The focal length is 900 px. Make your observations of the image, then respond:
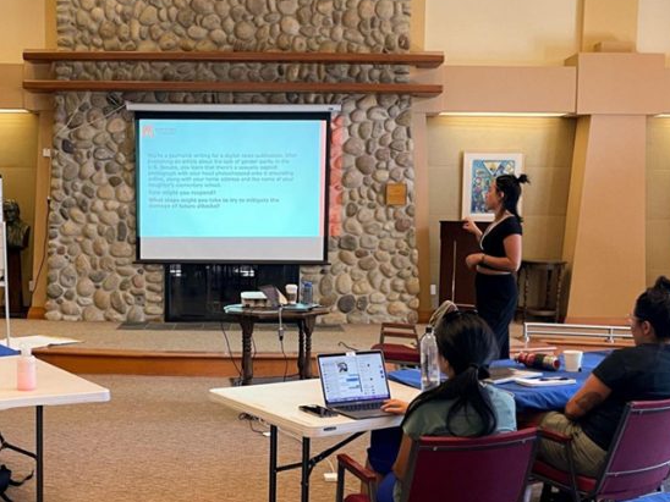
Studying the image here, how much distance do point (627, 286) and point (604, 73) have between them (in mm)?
2250

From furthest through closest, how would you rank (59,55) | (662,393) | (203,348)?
1. (59,55)
2. (203,348)
3. (662,393)

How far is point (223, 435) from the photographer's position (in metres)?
5.50

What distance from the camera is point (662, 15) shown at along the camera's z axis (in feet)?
33.9

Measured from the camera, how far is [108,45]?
30.6ft

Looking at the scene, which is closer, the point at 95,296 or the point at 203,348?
the point at 203,348

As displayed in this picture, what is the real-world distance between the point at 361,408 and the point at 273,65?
21.9 feet

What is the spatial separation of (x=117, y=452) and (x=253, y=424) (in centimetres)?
108

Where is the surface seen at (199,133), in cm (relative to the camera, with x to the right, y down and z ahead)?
(-140, -121, 933)

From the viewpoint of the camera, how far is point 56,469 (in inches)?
182

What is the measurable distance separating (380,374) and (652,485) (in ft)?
3.66

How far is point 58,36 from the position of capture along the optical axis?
9.33 metres

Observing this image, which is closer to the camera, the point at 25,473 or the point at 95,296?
the point at 25,473

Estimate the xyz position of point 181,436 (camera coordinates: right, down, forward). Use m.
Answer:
(-0.94, 1.14, 5.42)

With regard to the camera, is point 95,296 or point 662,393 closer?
point 662,393

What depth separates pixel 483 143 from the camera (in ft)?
33.7

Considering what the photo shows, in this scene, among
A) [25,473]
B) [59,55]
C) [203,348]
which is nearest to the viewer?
[25,473]

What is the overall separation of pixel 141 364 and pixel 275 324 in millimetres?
1901

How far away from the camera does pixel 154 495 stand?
4.28m

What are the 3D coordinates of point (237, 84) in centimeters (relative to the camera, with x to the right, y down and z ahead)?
(-101, -170, 932)

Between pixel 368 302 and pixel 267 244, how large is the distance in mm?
1249

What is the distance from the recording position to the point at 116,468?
4699mm

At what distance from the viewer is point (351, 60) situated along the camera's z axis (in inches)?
369
